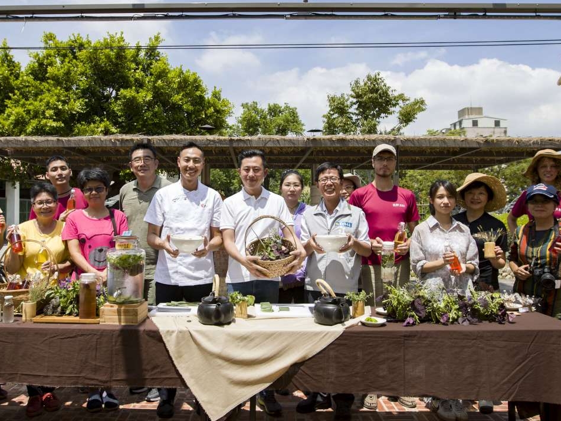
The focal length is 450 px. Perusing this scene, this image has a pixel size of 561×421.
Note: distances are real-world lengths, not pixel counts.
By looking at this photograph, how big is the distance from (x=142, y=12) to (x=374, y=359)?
142 inches

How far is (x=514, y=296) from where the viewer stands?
322cm

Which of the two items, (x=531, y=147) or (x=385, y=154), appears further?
(x=531, y=147)

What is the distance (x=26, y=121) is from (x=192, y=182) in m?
14.3

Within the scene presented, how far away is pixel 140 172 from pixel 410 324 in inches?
102

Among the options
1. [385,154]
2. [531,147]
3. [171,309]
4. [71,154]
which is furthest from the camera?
[71,154]

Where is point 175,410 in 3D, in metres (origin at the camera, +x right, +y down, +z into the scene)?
(-0.87, 1.66, 3.74)

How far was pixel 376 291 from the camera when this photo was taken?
164 inches

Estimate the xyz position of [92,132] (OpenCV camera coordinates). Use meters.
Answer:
(-6.57, -2.72, 15.92)

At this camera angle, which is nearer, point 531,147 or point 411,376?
point 411,376

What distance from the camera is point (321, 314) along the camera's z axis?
2796 mm

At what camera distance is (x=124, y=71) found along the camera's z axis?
17.7 m

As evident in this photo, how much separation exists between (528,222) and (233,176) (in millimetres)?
30676

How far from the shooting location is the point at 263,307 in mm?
3151

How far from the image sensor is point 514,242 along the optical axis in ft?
12.1

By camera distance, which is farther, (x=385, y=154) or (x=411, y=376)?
(x=385, y=154)

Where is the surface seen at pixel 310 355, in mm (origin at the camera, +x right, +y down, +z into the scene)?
(180, 868, 2681)

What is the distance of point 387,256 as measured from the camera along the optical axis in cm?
377

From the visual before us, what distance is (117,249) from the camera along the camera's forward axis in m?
2.96

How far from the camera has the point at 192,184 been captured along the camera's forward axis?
3506mm

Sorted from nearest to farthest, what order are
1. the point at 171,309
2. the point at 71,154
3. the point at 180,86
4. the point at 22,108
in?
the point at 171,309 < the point at 71,154 < the point at 22,108 < the point at 180,86

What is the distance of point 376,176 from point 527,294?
156 cm

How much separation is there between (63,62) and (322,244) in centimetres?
1795
